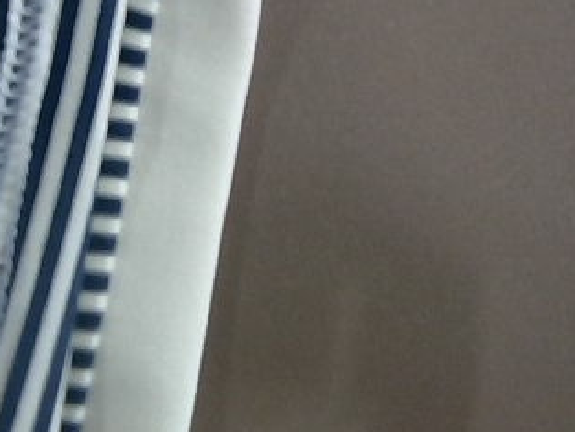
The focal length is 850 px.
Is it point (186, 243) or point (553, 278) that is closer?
point (186, 243)

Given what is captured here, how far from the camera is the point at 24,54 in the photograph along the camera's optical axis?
0.466ft

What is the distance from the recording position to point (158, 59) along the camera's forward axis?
0.504ft

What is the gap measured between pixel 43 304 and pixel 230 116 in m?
0.048

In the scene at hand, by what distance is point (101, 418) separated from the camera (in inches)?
5.99

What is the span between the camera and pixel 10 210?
0.143m

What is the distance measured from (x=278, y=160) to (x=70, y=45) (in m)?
0.047

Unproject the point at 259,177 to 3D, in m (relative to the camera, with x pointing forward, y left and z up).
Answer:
(0.168, 0.005, 0.008)

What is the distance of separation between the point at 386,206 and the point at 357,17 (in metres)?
0.039

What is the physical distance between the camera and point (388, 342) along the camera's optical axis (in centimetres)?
17.7

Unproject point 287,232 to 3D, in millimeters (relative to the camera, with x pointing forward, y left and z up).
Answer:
(170, 0, -3)

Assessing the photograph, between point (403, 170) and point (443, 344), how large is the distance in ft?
0.124

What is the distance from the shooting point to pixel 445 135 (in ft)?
0.588

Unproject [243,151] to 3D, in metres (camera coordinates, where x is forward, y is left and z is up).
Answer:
(0.167, 0.009, 0.013)

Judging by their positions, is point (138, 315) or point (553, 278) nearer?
point (138, 315)

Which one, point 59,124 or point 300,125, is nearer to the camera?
point 59,124

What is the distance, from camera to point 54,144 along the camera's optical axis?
0.475ft

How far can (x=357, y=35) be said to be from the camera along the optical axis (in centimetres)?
17.3

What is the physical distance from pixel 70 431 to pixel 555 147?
11.6 centimetres

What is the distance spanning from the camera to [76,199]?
0.482 ft
